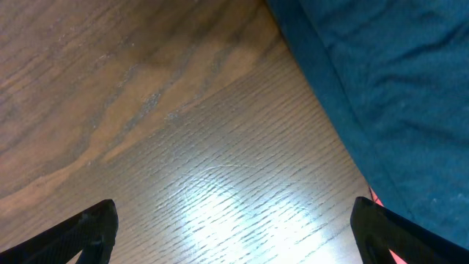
L/R of the dark navy blue cloth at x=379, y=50 w.r.t. gripper: right
the dark navy blue cloth distance to camera: 6 inches
